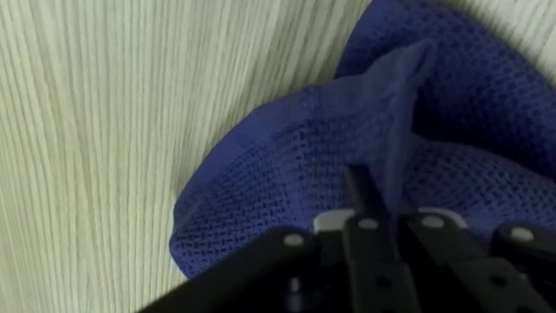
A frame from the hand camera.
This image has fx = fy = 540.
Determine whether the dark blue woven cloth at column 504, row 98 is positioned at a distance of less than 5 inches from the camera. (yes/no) no
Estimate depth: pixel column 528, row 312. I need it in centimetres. 9.0 centimetres or so.
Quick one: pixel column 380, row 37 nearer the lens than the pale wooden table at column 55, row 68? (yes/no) yes
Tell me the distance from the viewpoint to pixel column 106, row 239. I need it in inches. Around 15.7 inches.
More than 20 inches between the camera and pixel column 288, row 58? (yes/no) no
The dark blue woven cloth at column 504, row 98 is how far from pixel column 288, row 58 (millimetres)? 99 millimetres
